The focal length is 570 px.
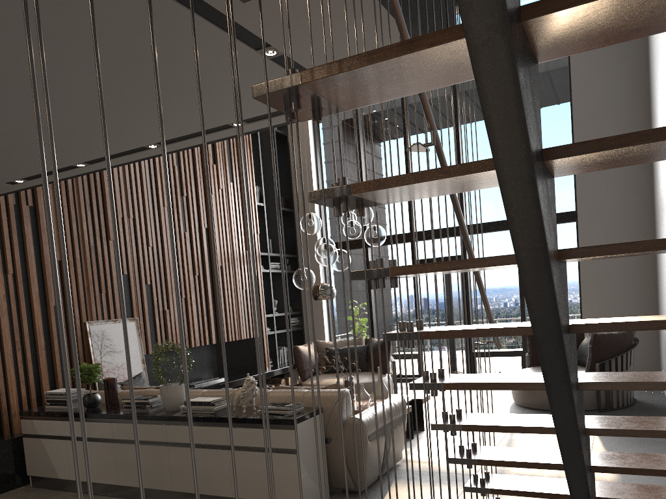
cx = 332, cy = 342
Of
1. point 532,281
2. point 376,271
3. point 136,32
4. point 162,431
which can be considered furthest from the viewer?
point 162,431

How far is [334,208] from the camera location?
169 cm

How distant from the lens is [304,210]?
4.63 ft

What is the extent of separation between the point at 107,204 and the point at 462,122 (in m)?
5.70

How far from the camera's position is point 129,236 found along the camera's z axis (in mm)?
6651

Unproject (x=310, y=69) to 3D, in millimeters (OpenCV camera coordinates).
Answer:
(-51, -626, 1304)

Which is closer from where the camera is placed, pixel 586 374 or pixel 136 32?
pixel 586 374

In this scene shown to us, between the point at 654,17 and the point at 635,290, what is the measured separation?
25.5 feet

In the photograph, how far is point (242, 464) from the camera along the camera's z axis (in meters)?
4.02

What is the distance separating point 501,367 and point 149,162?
19.8ft

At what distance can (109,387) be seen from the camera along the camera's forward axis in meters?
4.77

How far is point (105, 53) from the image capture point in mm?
2557

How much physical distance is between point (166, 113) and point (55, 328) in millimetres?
3184

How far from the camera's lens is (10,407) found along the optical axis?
528cm

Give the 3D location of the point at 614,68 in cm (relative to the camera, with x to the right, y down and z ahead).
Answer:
(388, -377, 784)

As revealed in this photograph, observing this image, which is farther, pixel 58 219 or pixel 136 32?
pixel 136 32

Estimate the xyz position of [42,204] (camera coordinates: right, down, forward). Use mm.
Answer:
(-2887, -1371, 5660)

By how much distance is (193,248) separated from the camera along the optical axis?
25.0 ft

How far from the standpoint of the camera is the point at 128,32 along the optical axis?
2388 mm

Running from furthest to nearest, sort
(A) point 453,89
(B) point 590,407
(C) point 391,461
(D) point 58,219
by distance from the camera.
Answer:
(A) point 453,89, (B) point 590,407, (C) point 391,461, (D) point 58,219

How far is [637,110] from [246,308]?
615 centimetres

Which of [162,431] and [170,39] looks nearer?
[170,39]

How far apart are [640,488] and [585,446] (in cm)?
84
